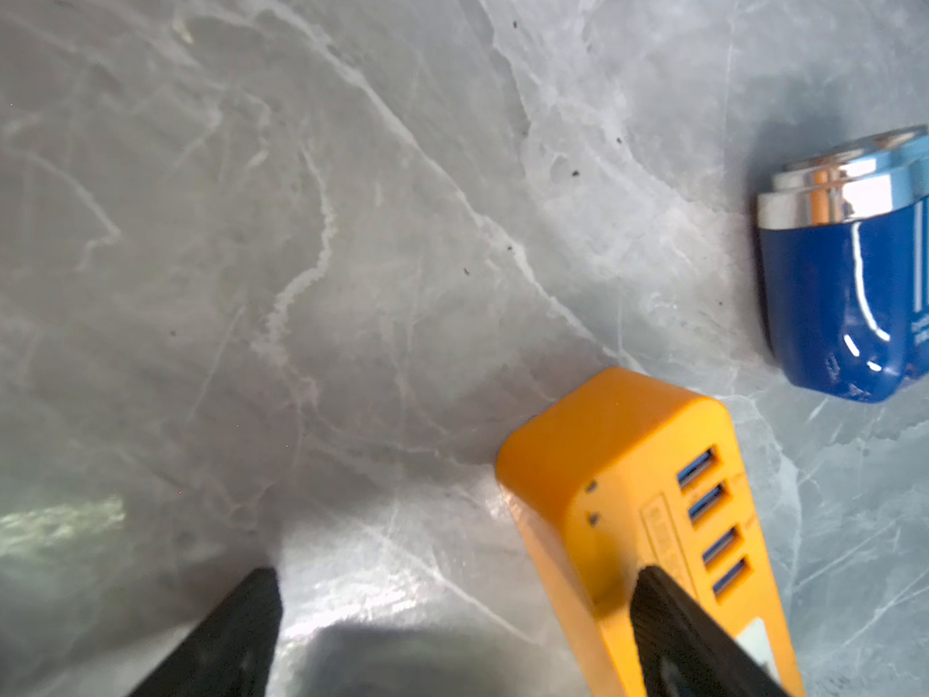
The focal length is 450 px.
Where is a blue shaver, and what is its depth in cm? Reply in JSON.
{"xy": [859, 233], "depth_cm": 11.7}
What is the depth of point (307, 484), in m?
0.102
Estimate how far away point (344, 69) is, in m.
0.095
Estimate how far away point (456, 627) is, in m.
0.120
